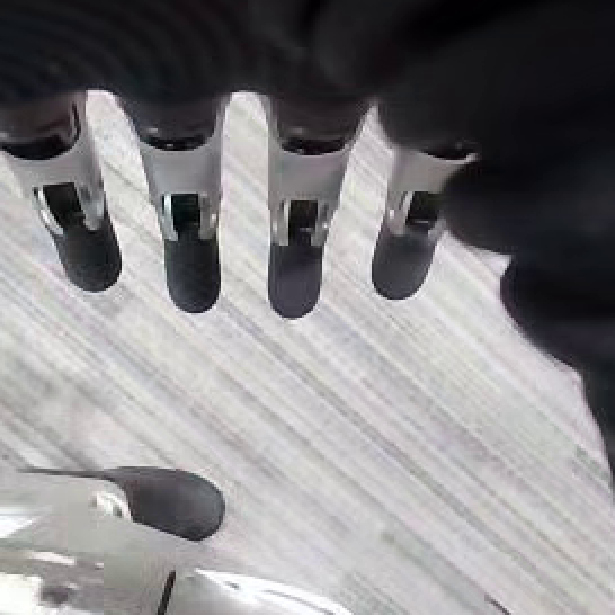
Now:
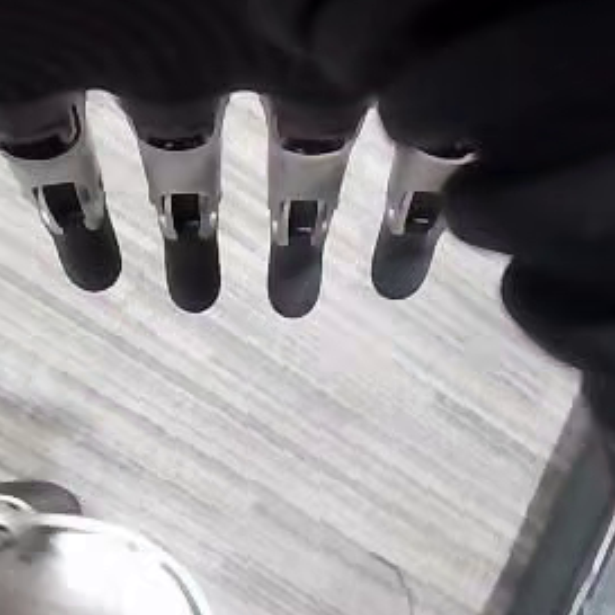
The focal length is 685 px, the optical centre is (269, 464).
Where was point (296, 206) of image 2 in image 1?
on the gripper
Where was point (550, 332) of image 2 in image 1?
on the gripper
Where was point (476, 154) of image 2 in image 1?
on the gripper
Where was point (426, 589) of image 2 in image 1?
out of view
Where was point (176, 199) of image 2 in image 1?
on the gripper
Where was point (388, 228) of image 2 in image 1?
on the gripper
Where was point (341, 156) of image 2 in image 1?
on the gripper
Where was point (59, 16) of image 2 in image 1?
on the gripper
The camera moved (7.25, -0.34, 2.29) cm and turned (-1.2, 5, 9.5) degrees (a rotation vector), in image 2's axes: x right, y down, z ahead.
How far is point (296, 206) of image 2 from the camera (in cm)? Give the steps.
Same point in image 1: it moves with the camera, so can't triangulate
Estimated depth ≈ 15.3 cm
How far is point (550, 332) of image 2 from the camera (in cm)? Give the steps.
Same point in image 1: it moves with the camera, so can't triangulate
Estimated depth ≈ 7.1 cm
